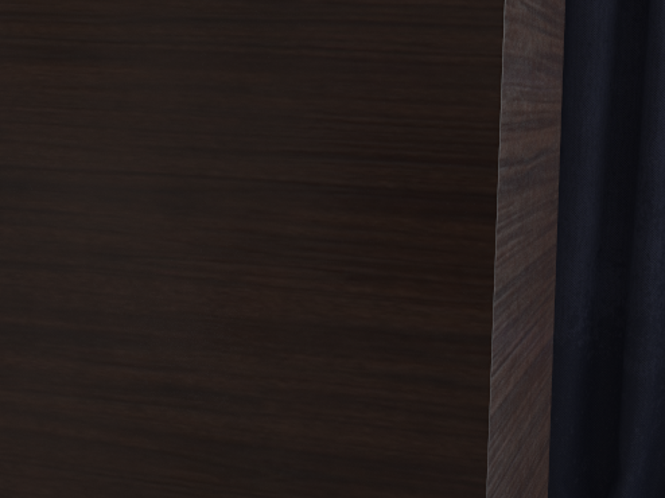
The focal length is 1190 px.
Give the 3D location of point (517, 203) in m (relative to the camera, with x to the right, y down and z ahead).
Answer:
(0.20, -0.05, 1.31)

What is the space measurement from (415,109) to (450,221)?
0.39ft

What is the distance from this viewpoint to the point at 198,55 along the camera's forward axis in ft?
4.18

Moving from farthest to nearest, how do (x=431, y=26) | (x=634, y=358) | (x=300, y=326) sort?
(x=634, y=358) → (x=300, y=326) → (x=431, y=26)

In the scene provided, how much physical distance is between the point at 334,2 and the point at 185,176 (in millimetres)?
250

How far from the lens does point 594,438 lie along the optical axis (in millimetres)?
2884

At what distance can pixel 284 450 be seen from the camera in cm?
129

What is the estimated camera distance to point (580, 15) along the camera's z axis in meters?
2.68

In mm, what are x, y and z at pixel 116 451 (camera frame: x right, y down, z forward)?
(-232, 214, 1357)

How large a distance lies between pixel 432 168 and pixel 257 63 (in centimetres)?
22

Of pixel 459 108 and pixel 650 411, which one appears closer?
pixel 459 108

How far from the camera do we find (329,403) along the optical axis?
127 centimetres

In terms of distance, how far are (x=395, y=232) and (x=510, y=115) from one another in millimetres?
172

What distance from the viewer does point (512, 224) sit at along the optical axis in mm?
1280

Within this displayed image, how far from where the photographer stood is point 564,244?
9.03 feet

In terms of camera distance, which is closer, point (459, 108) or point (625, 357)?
point (459, 108)

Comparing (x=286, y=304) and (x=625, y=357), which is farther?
(x=625, y=357)

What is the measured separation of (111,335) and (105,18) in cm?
35

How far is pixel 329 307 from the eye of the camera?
126cm

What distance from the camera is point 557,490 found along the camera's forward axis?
111 inches

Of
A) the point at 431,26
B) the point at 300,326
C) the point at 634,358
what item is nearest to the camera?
the point at 431,26

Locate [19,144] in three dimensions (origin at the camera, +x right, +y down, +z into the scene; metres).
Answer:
(-0.35, -0.12, 1.35)

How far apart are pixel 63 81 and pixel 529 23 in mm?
525
